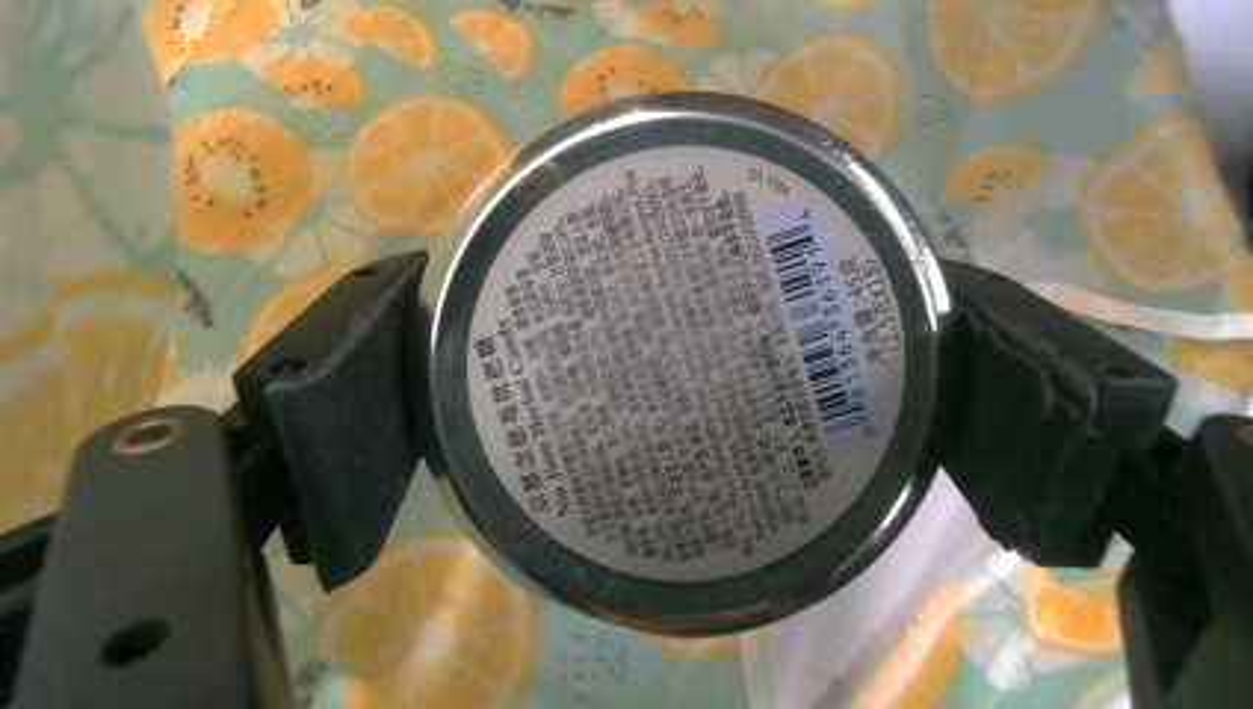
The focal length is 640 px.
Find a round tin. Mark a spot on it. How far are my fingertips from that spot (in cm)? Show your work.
Where the fingertips would meet: pixel (654, 326), depth ≈ 10.8 cm
Round tin: pixel (684, 296), depth ≈ 7.4 cm
Forward = object depth − fingertip depth = 7.4 − 10.8 = -3.4 cm
Right of the fingertips ≈ 0.2 cm
Down from the fingertips ≈ -0.2 cm
Total distance = √(forward² + right² + down²) = √((-3.4)² + 0.2² + (-0.2)²) = 3.4 cm
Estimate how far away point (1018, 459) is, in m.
0.071
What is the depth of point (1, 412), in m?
0.155
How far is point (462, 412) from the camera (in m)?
0.075
